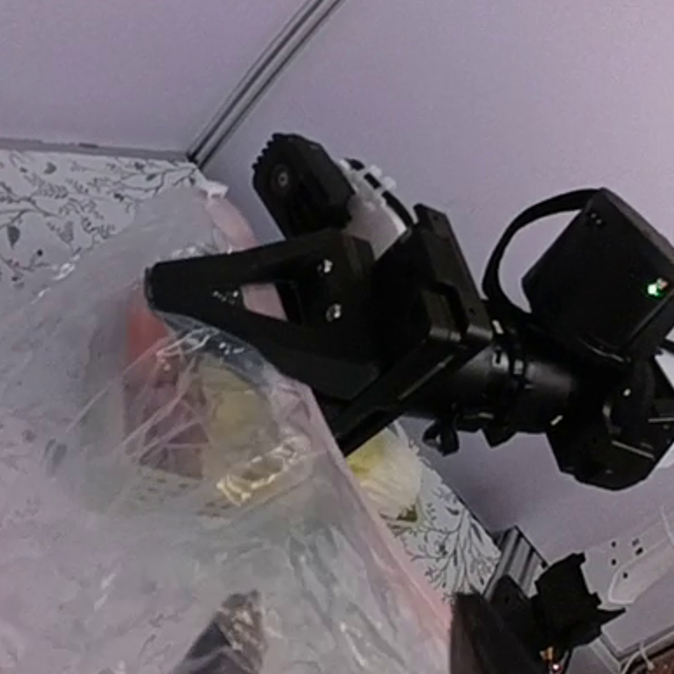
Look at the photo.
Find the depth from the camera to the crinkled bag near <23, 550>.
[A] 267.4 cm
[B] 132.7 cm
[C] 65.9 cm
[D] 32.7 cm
[D]
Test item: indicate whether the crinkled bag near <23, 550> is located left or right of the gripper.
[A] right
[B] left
[B]
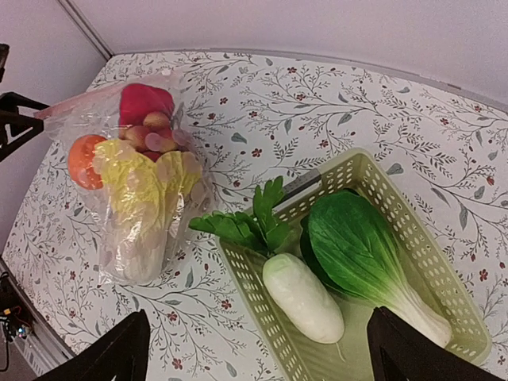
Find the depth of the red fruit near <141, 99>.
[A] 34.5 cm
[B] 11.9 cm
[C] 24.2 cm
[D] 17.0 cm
[A]
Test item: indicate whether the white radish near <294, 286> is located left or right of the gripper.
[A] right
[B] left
[A]
